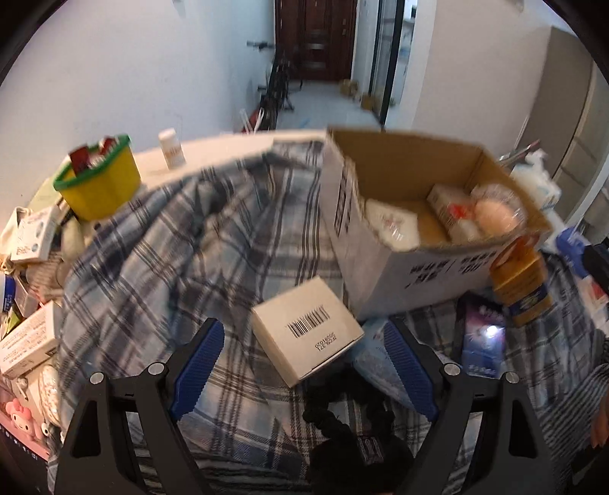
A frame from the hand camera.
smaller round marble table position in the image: Not in view.
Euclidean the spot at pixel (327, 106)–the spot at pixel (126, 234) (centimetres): 280
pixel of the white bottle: (172, 149)
